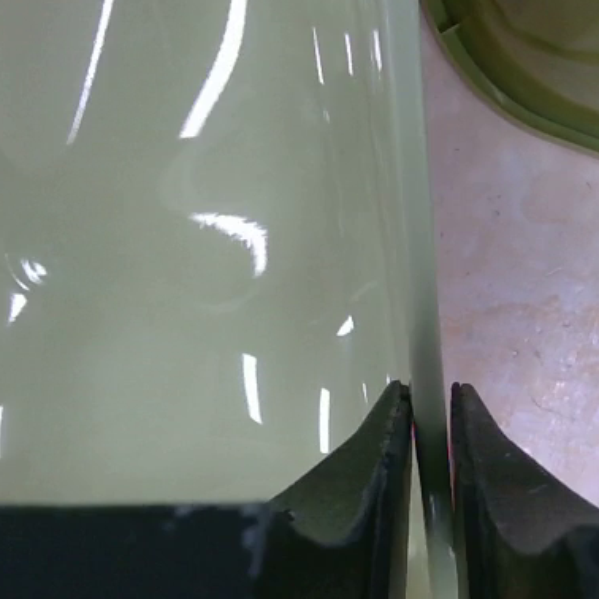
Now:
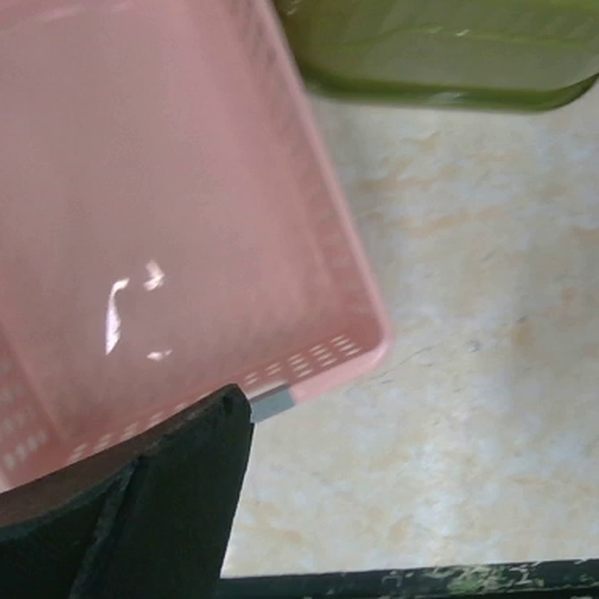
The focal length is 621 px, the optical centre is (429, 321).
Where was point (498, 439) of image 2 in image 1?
out of view
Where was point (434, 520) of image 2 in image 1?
out of view
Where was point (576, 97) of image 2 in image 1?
out of view
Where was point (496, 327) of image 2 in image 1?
out of view
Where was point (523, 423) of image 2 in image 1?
out of view
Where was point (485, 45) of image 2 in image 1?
out of view
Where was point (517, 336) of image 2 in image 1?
out of view
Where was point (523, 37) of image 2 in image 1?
out of view
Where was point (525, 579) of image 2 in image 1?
out of view
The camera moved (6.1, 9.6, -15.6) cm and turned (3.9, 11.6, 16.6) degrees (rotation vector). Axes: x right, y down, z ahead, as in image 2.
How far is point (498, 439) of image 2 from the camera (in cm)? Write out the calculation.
In image 1: out of view, so can't triangulate
Depth by eye ~ 46.3 cm
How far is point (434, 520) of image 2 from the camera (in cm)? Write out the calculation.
In image 1: out of view, so can't triangulate
Depth by eye ~ 45.2 cm
